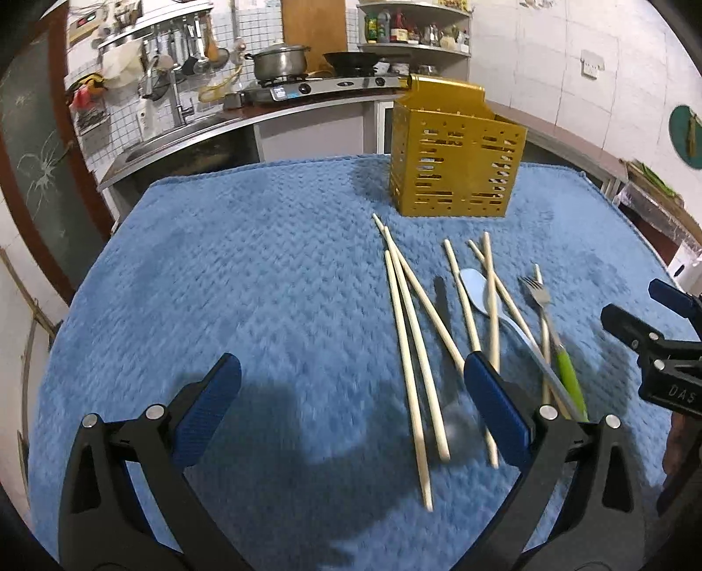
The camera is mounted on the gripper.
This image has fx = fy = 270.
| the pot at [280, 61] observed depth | 0.85 m |
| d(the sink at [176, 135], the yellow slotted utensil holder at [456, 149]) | 1.10 m |
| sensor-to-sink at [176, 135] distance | 0.82 m |
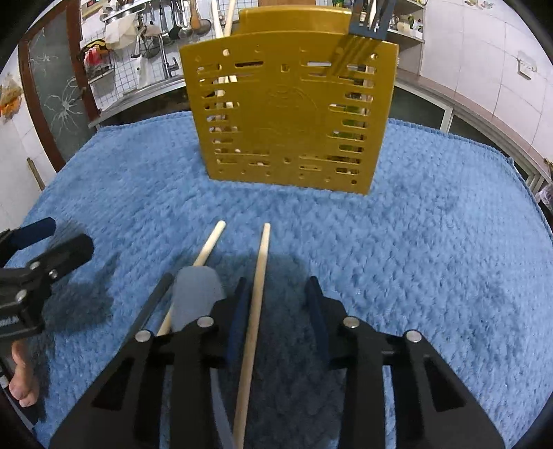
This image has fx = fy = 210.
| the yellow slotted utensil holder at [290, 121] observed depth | 0.14 m |
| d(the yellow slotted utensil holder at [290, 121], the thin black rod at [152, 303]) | 0.16 m |
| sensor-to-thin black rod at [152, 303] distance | 0.12 m |
